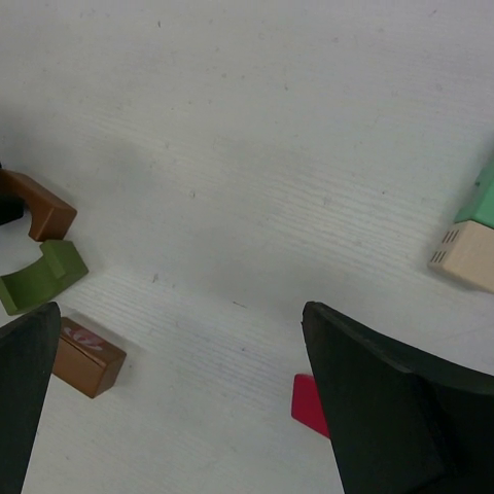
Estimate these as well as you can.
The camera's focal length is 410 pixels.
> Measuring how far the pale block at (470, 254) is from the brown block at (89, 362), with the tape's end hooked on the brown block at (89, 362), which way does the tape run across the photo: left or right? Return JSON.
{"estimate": "right"}
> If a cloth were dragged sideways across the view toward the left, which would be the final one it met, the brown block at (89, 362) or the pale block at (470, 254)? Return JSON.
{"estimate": "the brown block"}
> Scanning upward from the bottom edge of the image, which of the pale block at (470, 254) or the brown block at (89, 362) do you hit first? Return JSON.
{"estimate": "the brown block"}
